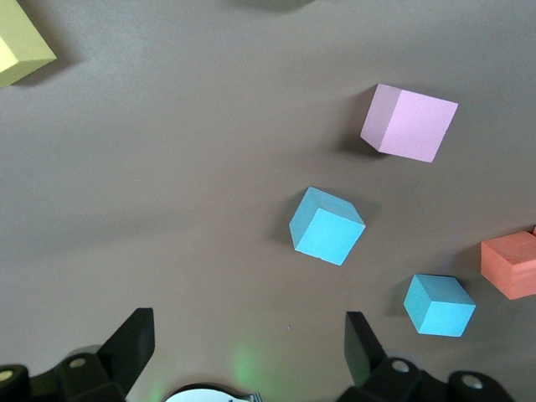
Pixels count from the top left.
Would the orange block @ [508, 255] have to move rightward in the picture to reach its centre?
No

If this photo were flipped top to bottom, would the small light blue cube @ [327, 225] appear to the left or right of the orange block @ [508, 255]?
Left

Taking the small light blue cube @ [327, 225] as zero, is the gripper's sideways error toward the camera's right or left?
Left

